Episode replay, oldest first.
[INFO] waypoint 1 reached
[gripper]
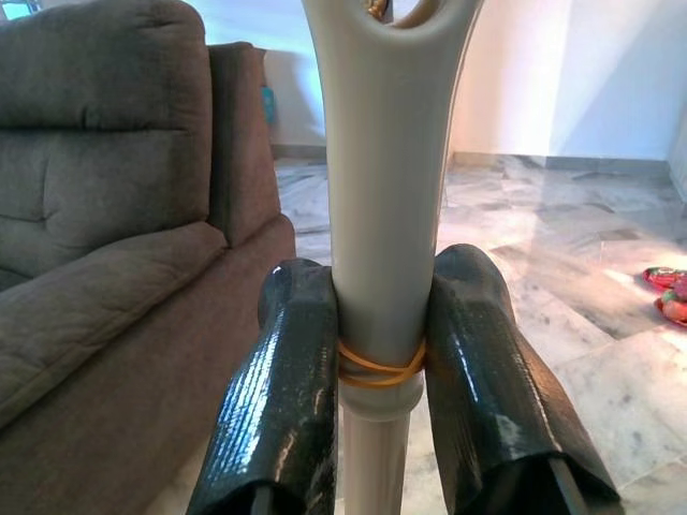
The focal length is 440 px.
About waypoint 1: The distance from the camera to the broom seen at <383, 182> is 2.7 inches.
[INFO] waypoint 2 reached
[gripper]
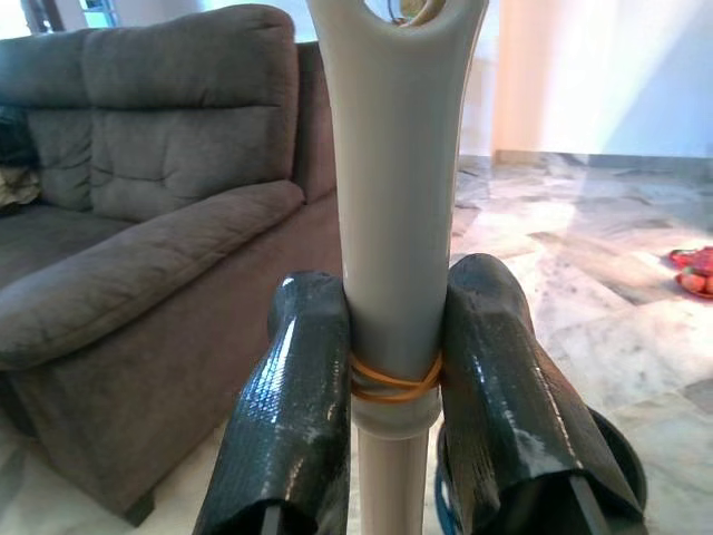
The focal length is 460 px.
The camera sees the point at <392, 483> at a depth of 4.5 inches.
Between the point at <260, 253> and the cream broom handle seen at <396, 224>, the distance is 38.0 inches.
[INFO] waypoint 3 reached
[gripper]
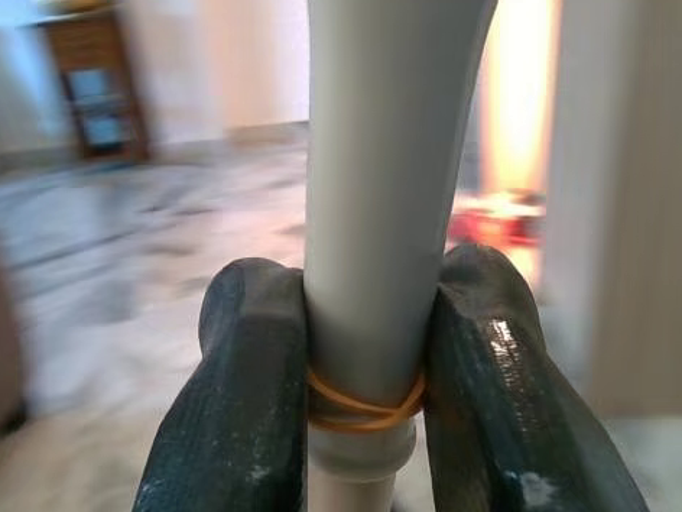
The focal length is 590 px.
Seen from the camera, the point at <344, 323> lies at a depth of 3.2 inches.
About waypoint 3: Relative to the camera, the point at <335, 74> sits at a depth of 2.6 inches.
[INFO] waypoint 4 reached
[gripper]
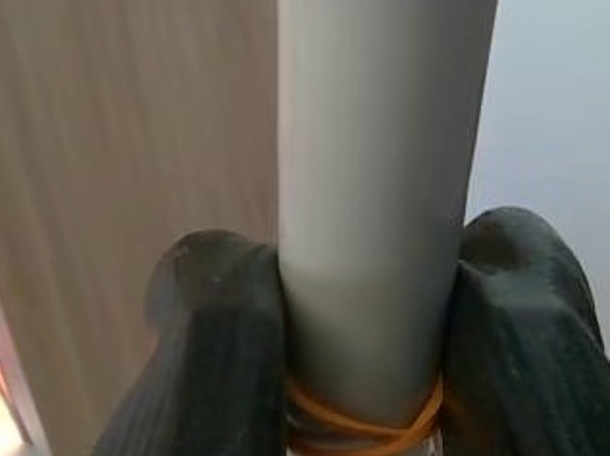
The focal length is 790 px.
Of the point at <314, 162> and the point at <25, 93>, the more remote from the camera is the point at <25, 93>.
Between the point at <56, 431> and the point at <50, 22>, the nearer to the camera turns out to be the point at <50, 22>.
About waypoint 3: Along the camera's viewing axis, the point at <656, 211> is 36.3 inches out.
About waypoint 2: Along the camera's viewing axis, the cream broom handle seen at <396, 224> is 2.9 inches out.
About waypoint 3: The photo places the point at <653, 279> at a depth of 38.5 inches.
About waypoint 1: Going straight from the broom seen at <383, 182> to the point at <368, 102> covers 0.5 inches.
